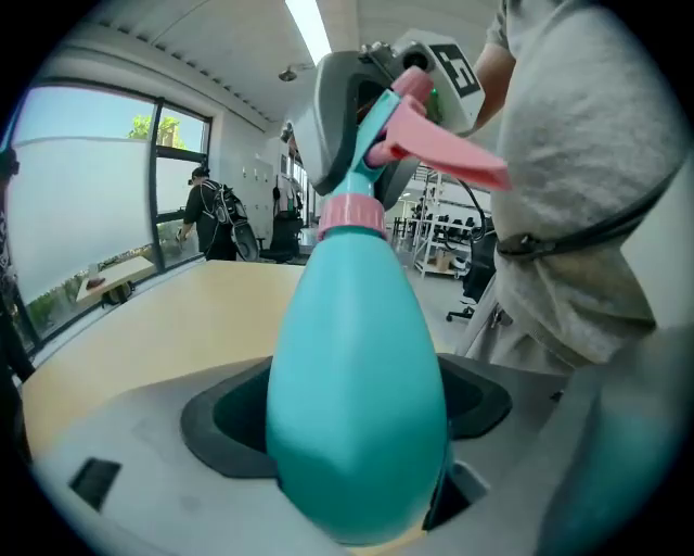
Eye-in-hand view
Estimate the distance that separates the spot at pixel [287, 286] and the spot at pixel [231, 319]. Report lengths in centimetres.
23.5 cm
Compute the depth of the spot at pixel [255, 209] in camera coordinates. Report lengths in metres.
2.320 m
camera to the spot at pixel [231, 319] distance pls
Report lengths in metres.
0.358 m
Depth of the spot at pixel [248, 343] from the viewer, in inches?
11.8 in
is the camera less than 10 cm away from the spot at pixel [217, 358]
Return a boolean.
false
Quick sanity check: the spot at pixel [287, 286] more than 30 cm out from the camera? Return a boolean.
true
